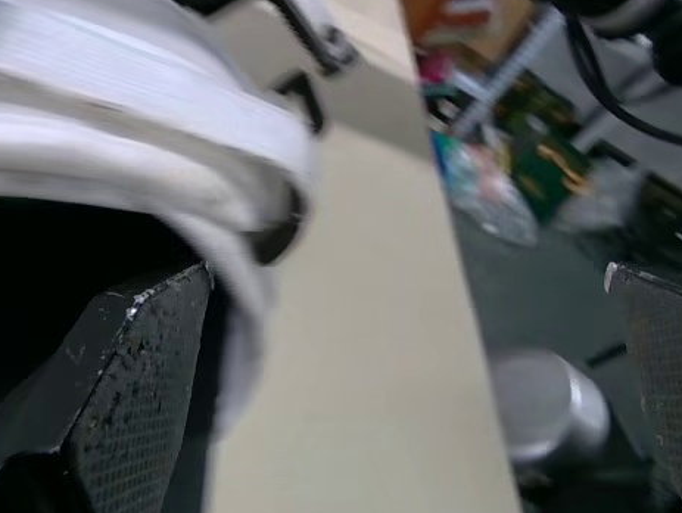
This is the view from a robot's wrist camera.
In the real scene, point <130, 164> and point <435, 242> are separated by 18.3cm, point to point.
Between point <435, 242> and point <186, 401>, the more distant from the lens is point <435, 242>.
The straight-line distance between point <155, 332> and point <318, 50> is 12.4cm.
